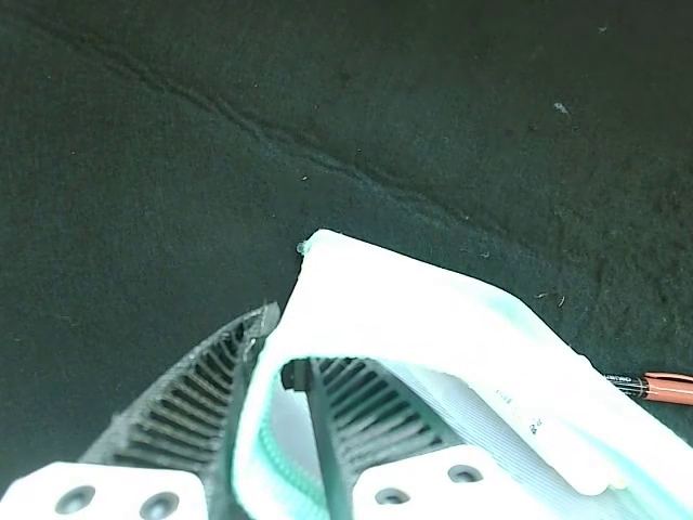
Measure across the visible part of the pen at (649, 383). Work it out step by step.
True span ≈ 1.3 cm
Opposite edges: (648, 400), (651, 373)
Span in the image = sqrt((651 - 648)^2 + (400 - 373)^2) = 27 px
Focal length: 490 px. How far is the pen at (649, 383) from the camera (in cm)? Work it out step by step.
Distance from the camera = focal length * true span / span in the image = 490 * 1.3 / 27 = 23.6 cm
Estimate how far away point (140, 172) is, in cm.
27.2
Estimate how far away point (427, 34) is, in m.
0.263
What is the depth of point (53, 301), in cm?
27.1
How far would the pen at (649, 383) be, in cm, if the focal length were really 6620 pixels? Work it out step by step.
Distance from the camera = focal length * true span / span in the image = 6620 * 1.3 / 27 = 318.7 cm
